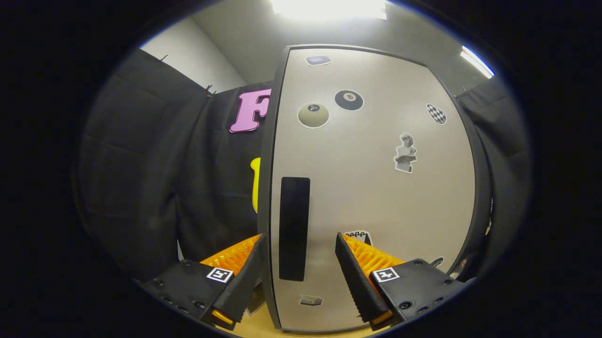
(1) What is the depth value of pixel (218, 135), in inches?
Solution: 31.9 in
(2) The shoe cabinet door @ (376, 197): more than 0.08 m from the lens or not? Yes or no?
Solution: Yes
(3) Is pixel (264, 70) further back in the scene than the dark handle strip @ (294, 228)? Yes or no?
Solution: Yes
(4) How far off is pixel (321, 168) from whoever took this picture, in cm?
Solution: 17.8 cm
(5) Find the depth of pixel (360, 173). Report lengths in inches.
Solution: 6.8 in
